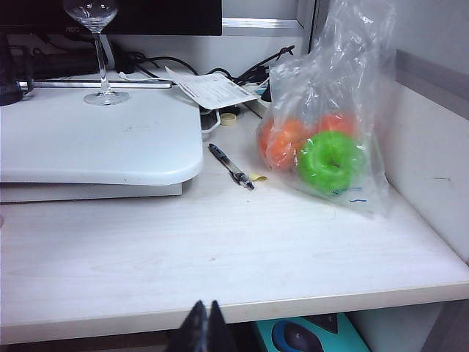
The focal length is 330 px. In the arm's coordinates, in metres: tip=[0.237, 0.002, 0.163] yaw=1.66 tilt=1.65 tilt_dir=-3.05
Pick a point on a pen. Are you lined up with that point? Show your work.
Pen: pixel (231, 168)
Where the gripper would land if it went straight down: below the picture
Error right in the picture ≈ -0.005 m
Error up in the picture ≈ 0.370 m
Picture right, in the arm's axes = (cos(yaw), sin(yaw)) = (cos(1.66), sin(1.66)) = (-0.089, 0.996)
Picture up, in the arm's axes = (-sin(yaw), cos(yaw)) = (-0.996, -0.089)
Move = error right * picture right + error up * picture up = -0.005 * (-0.089, 0.996) + 0.370 * (-0.996, -0.089) = (-0.368, -0.038) m
Goal = tip + move = (0.237, 0.002) + (-0.368, -0.038) = (-0.131, -0.036) m
Length of the move = sqrt((-0.368)^2 + (-0.038)^2) = 0.370 m
Lined up (within 0.02 m)? 0.370 >= 0.02, so no
